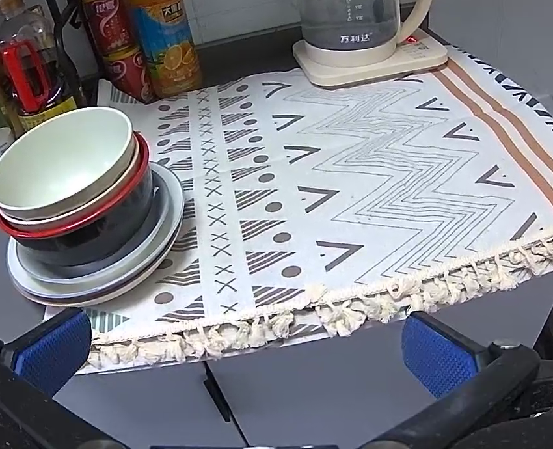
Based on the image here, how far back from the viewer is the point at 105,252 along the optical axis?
0.409 metres

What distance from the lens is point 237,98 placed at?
68.6cm

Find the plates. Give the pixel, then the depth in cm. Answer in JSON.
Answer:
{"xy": [161, 248], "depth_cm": 42.6}

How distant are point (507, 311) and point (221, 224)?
0.387m

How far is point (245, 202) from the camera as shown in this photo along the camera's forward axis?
516 millimetres

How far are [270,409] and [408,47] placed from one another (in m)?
0.553

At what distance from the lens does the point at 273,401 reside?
1.866ft

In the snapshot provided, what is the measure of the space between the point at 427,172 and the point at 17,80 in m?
0.504

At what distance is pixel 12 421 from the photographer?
62 mm

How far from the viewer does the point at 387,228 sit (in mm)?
463

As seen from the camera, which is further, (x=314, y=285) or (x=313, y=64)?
(x=313, y=64)

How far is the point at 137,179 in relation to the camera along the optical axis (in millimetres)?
407

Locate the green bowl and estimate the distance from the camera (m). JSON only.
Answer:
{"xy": [60, 163], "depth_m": 0.467}

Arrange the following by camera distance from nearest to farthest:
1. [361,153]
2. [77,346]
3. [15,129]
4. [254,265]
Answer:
[77,346] → [254,265] → [361,153] → [15,129]

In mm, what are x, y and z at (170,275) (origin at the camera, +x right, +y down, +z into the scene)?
(-100, 49, 454)

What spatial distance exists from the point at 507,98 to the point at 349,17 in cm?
24.4

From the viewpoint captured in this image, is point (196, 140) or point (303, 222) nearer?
point (303, 222)

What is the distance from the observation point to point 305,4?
63.2cm

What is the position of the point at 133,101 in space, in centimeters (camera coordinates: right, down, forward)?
(-21.5, -18.5, 69.5)
